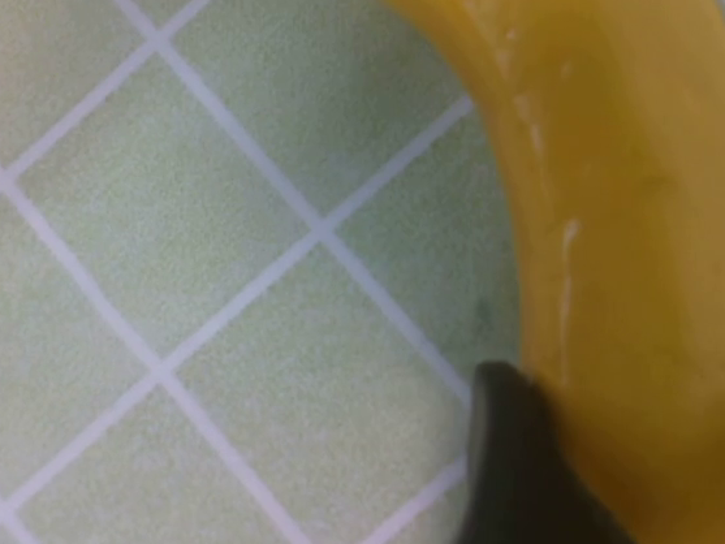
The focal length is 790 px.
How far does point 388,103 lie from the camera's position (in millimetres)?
144

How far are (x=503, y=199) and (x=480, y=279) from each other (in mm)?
15

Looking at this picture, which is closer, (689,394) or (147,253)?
(689,394)

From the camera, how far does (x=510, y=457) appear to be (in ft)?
0.286

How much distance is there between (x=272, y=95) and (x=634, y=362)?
0.267 feet

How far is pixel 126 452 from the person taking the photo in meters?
0.150

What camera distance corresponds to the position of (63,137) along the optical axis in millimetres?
153

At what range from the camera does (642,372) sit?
10.4 cm

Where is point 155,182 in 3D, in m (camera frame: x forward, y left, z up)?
(0.150, 0.040, 0.017)

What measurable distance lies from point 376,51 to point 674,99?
0.189ft

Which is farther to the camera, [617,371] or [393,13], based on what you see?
[393,13]

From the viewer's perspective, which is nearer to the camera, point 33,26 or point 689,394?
point 689,394

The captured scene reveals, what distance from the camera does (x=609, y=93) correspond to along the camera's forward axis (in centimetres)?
10.6

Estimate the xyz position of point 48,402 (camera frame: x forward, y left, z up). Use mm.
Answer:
(152, 61, -25)

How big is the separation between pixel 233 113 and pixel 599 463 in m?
0.089

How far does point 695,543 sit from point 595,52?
6.5 cm

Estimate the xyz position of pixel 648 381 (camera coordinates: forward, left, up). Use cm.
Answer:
(10.3, -3.7, -1.4)

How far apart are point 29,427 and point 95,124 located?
60 millimetres

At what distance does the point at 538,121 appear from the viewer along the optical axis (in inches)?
4.39

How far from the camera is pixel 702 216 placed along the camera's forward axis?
0.105 metres

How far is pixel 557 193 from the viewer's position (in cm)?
11.1
